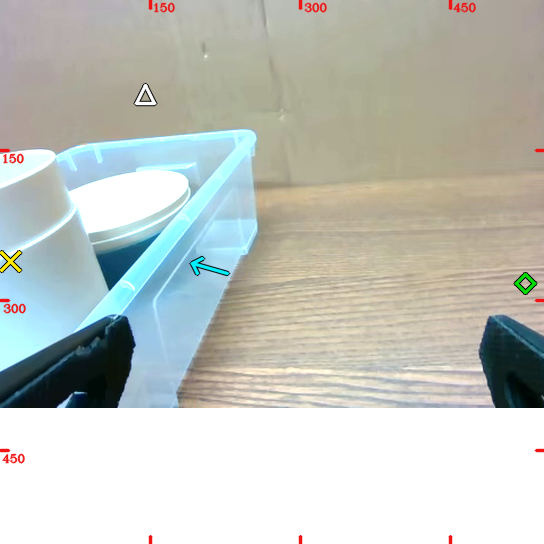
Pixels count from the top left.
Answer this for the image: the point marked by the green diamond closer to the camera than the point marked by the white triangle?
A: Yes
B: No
A

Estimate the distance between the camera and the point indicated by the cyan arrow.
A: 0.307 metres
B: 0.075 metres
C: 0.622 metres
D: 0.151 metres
A

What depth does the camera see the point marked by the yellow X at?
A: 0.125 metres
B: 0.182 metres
B

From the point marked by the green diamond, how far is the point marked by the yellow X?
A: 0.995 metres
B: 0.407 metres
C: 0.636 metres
B

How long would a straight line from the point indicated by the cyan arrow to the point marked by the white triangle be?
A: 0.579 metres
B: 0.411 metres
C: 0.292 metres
B

